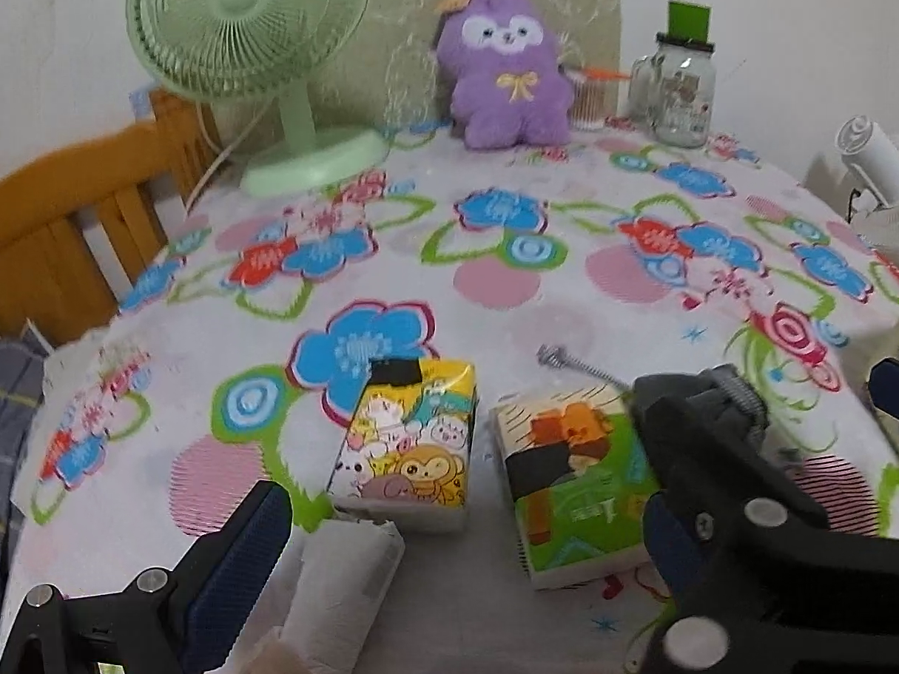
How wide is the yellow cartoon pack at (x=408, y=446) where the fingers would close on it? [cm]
5.0cm
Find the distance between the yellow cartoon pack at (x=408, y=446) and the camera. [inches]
6.7in
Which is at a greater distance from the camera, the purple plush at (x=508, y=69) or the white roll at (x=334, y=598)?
the purple plush
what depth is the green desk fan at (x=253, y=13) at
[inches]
10.0in
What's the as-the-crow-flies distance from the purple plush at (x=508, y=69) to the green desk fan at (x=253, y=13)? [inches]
10.6in
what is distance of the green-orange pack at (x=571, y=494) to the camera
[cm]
15.1cm
